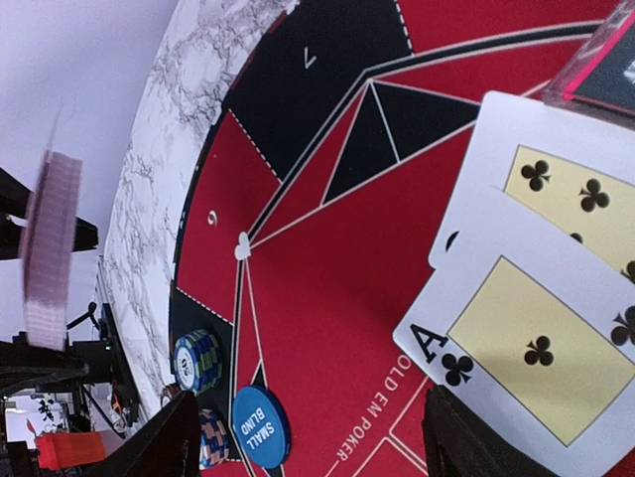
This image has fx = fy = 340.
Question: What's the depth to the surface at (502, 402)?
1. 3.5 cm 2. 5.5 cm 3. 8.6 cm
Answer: 3

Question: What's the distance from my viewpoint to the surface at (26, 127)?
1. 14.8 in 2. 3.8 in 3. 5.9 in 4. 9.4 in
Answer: 1

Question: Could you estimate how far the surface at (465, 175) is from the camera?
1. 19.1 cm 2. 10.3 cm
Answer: 2

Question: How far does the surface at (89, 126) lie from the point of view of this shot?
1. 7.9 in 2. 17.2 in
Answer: 2

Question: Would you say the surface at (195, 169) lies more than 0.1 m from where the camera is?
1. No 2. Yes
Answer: 2

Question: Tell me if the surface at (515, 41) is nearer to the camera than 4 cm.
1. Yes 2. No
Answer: 2

